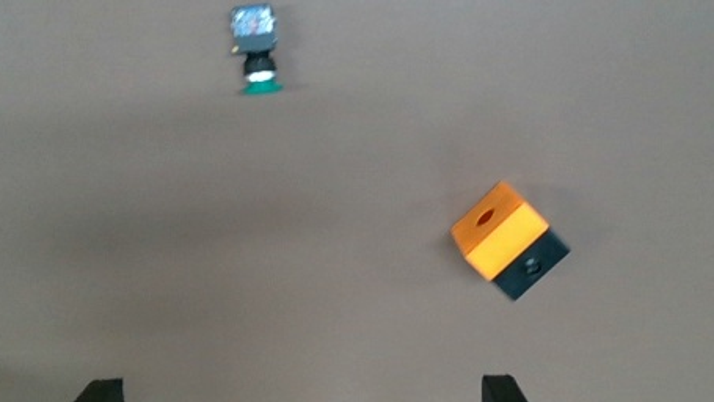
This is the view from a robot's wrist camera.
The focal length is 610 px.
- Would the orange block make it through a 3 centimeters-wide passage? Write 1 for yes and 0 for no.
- 0
